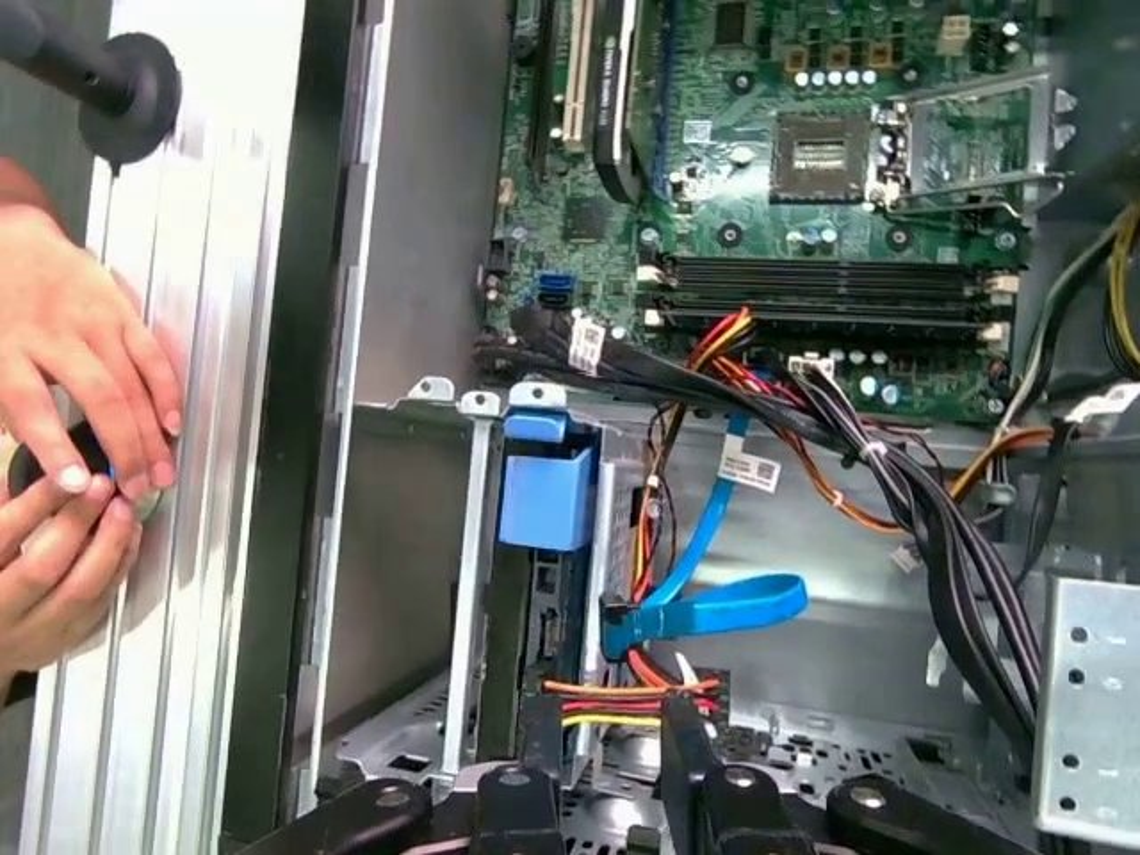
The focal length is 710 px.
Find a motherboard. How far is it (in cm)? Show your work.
Pixel: (822, 164)
Endpoints: (503, 152), (1024, 217)
Size in pixels = sqrt((1024 - 503)**2 + (217 - 152)**2) = 525 px
True size ~ 24.4 cm
Depth = focal length * true size / size in pixels = 710 * 24.4 / 525 = 33.0 cm
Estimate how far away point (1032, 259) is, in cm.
30.9
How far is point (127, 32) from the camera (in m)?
0.45
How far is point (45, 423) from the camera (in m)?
0.37
